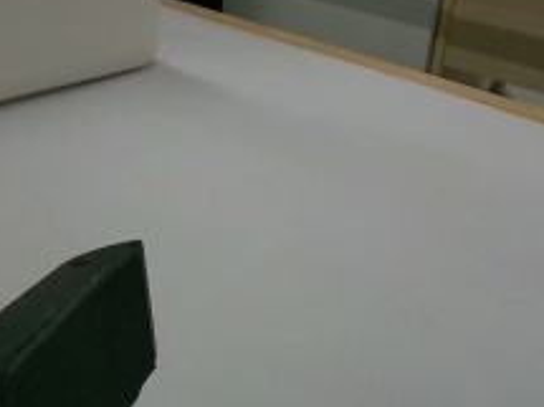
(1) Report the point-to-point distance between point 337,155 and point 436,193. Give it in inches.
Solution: 2.6 in
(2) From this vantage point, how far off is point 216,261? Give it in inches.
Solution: 9.5 in
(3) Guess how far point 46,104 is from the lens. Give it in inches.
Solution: 15.0 in
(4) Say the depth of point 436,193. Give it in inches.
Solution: 11.8 in
